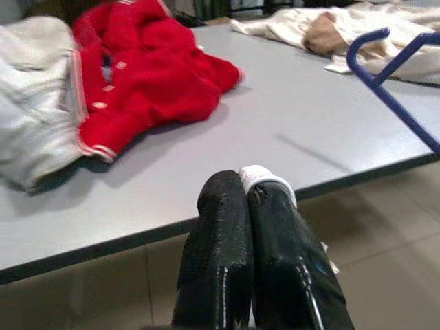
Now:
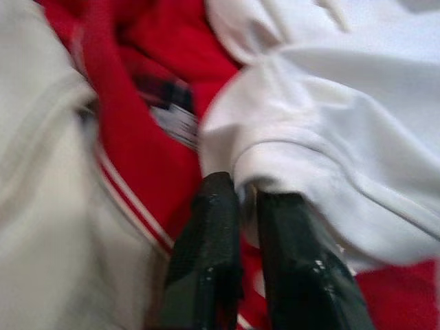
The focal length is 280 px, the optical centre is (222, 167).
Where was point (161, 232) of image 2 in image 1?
[82, 90]
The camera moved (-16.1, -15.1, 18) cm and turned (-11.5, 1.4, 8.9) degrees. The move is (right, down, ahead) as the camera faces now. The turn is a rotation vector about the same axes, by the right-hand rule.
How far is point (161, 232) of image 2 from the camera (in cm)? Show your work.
Match in image 1: (82, 90)
Lens distortion: small
Corrected for the turn = (82, 90) rotated by (11.5, -1.4, -8.9) degrees = (47, 50)
Parallax in y = 50 − 232 = -182 px
Pixels from centre = 50 − 167 = -117 px
Depth = (focal length × move down − pixels from centre × move ahead) ÷ parallax = (280 × (-15.1) − (-117) × 18) ÷ (-182) = (-4228 − (-2106)) ÷ (-182) = -2122 ÷ (-182) = 11.7 cm
